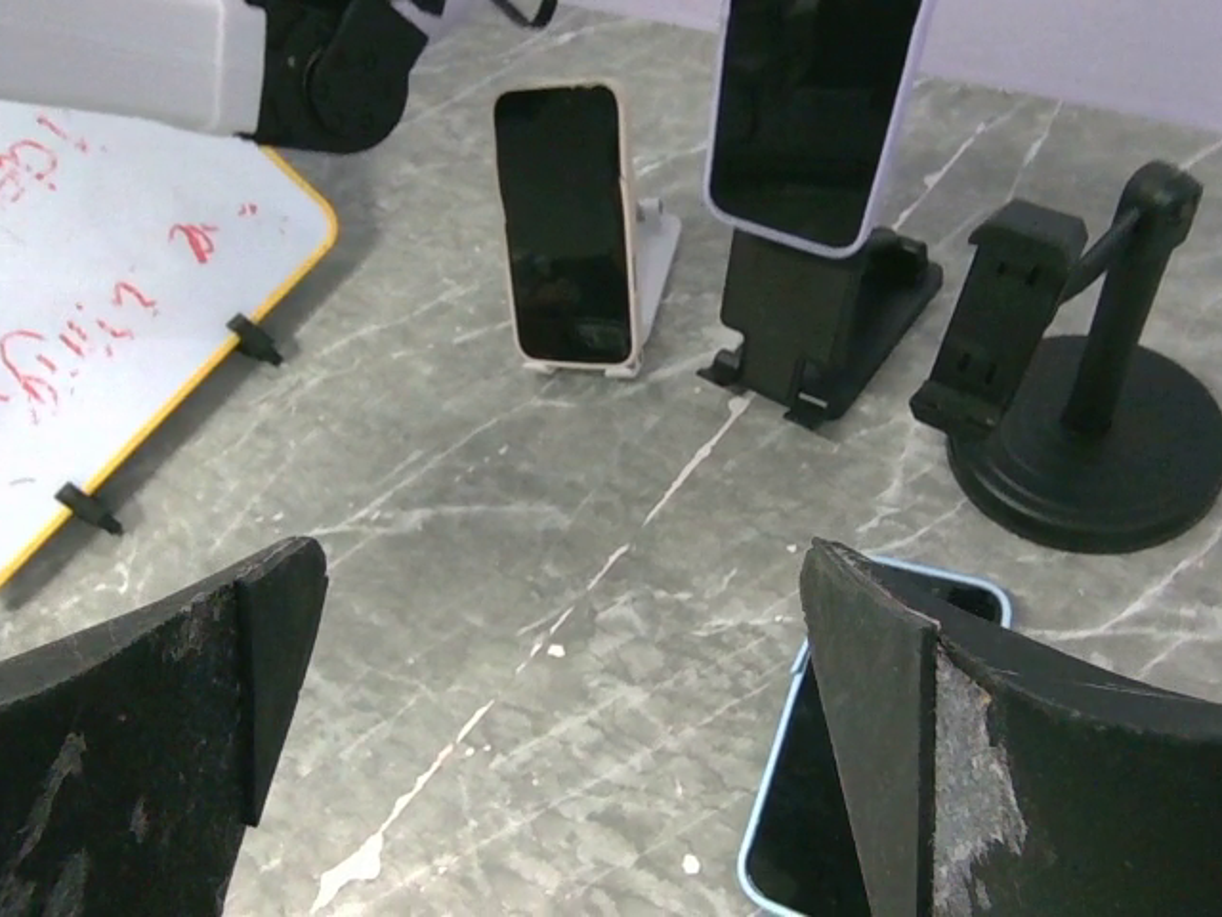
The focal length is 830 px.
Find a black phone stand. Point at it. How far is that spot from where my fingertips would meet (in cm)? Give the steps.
Where the fingertips would meet: pixel (561, 559), depth ≈ 14.9 cm
Black phone stand: pixel (823, 314), depth ≈ 38.6 cm
Forward = object depth − fingertip depth = 38.6 − 14.9 = 23.7 cm
Right of the fingertips ≈ 11.3 cm
Down from the fingertips ≈ -8.4 cm
Total distance = √(forward² + right² + down²) = √(23.7² + 11.3² + (-8.4)²) = 27.6 cm
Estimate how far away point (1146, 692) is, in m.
0.078
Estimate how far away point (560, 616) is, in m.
0.406
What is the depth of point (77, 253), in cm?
52.4
